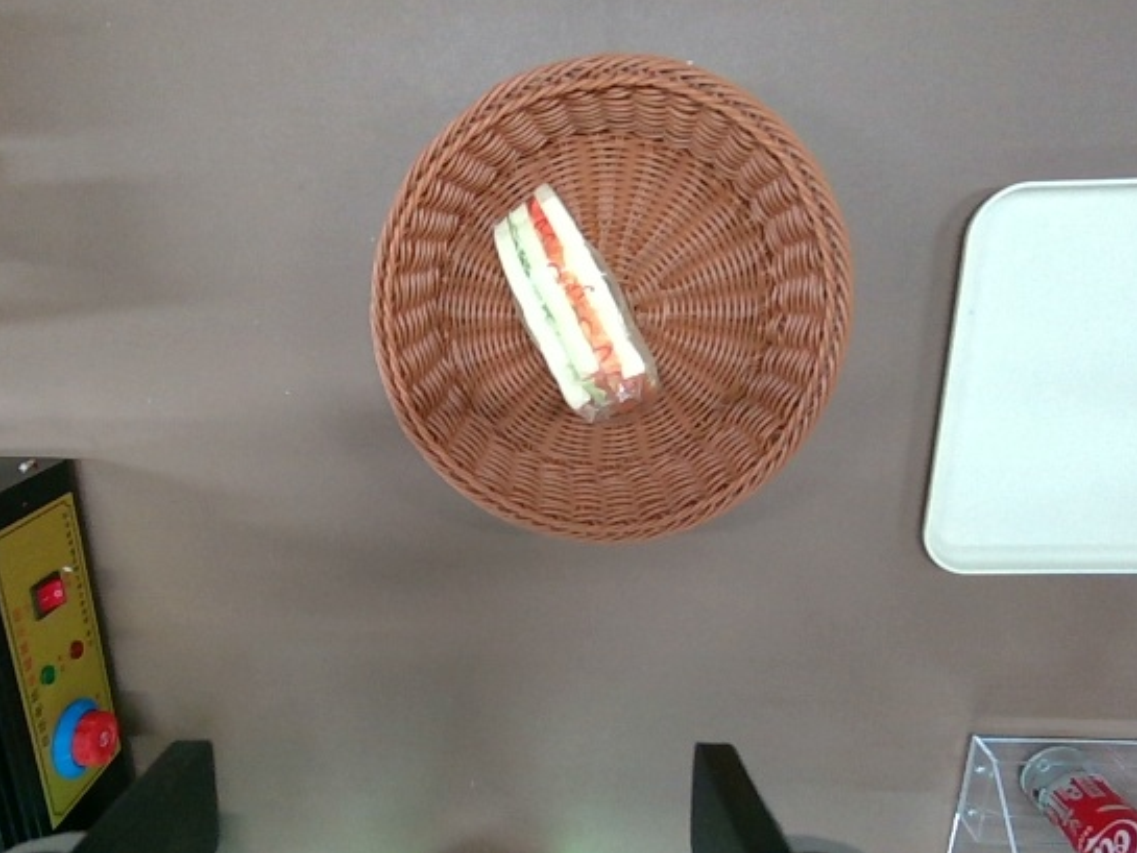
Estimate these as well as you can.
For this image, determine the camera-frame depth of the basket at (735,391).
Looks like 54.5 centimeters.
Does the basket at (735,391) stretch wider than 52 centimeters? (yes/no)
No.
